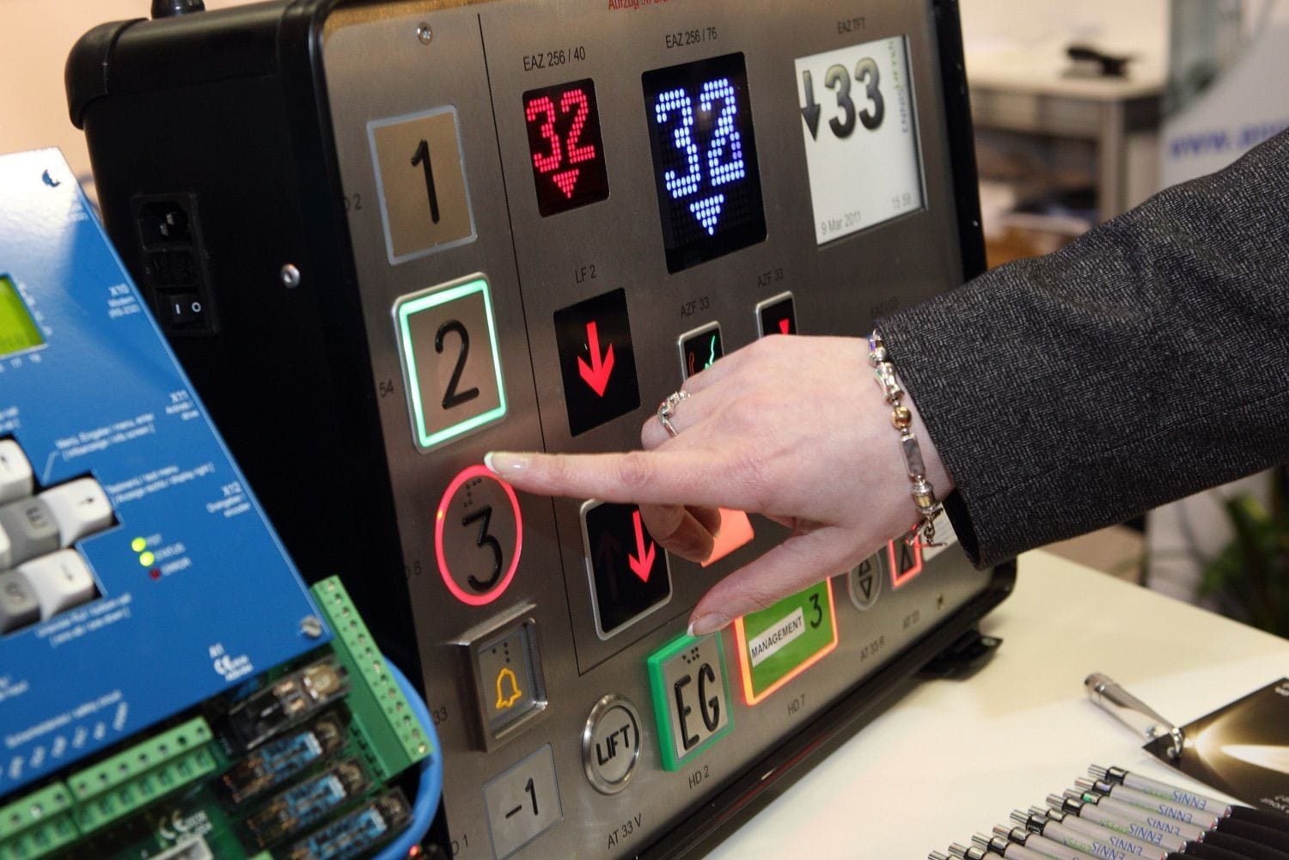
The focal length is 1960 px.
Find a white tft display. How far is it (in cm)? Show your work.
Pixel: (860, 137)
Edges: (858, 46), (860, 227)
Size in pixels = sqrt((860 - 858)^2 + (227 - 46)^2) = 181 px
Actual size ≈ 6.8 cm
Distance = focal length * actual size / size in pixels = 1960 * 6.8 / 181 = 73.6 cm
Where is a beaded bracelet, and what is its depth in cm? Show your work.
Pixel: (907, 445)
Edges: (874, 329), (933, 545)
Size in pixels = sqrt((933 - 874)^2 + (545 - 329)^2) = 224 px
Actual size ≈ 7.0 cm
Distance = focal length * actual size / size in pixels = 1960 * 7.0 / 224 = 61.2 cm
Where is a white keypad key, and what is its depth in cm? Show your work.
Pixel: (59, 582)
Edges: (18, 570), (97, 592)
Size in pixels = sqrt((97 - 18)^2 + (592 - 570)^2) = 82 px
Actual size ≈ 2.1 cm
Distance = focal length * actual size / size in pixels = 1960 * 2.1 / 82 = 50.2 cm
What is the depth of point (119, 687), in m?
0.50
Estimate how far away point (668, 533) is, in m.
0.64
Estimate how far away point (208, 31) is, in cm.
56.5
